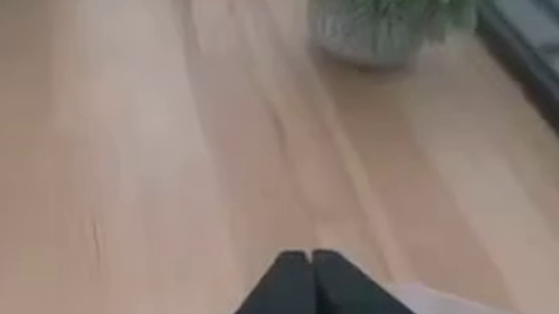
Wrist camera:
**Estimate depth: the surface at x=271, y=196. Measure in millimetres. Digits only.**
402

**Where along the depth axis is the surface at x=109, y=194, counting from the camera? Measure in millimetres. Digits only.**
389

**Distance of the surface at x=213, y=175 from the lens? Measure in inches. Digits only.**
16.2

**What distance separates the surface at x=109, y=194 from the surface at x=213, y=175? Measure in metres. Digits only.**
0.064

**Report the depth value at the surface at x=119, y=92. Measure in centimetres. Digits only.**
46.1

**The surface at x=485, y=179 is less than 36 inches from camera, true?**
yes

